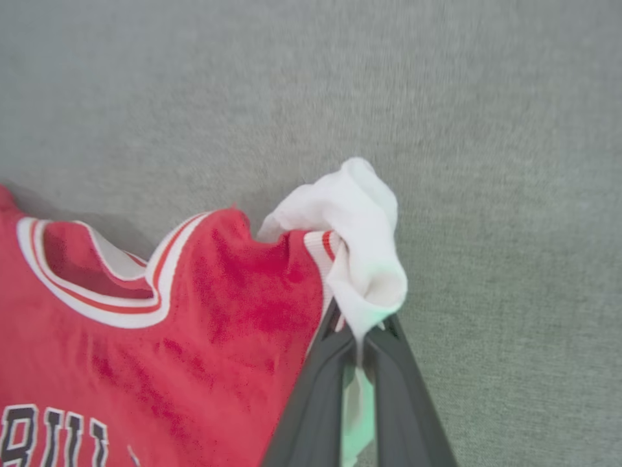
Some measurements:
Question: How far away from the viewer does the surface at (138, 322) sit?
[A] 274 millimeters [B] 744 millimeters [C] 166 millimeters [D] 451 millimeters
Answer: C

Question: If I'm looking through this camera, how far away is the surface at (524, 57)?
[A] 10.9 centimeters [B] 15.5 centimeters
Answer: B

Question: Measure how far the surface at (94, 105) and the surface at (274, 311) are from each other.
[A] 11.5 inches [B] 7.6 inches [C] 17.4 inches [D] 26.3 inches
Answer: B

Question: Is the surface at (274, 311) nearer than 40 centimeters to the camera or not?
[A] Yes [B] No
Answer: A

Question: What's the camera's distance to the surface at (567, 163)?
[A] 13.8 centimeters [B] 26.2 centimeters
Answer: A

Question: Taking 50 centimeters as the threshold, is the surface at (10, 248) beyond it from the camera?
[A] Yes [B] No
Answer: B

